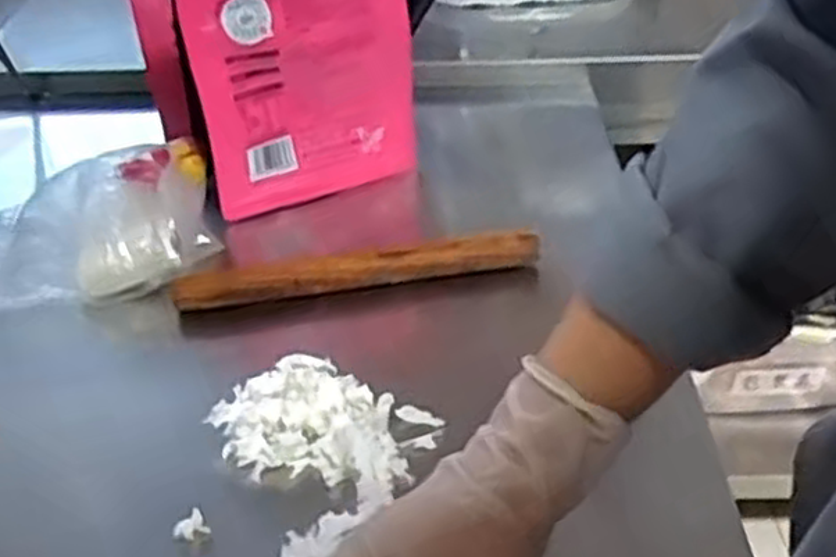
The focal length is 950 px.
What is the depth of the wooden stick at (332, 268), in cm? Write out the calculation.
Edge pixels: (170, 295), (538, 244)
Physical size ≈ 23.7 cm
Size in the image = √((538 − 170)² + (295 − 244)²) = 372 px
Distance from the camera = focal length × physical size ÷ size in the image = 950 × 23.7 ÷ 372 = 60.5 cm
